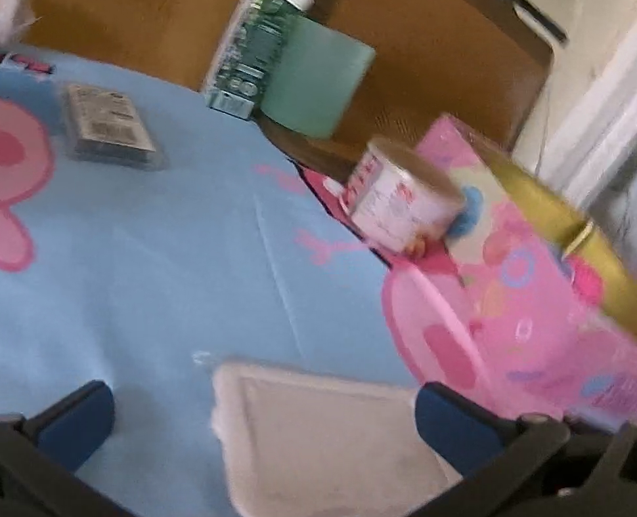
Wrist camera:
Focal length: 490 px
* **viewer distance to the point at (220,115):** 15.9 inches
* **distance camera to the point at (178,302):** 7.8 inches
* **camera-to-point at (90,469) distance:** 4.9 inches
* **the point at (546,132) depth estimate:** 27.3 inches
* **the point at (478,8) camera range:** 19.2 inches
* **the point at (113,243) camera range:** 8.0 inches
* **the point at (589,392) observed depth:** 12.4 inches
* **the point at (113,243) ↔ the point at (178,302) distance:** 1.6 inches
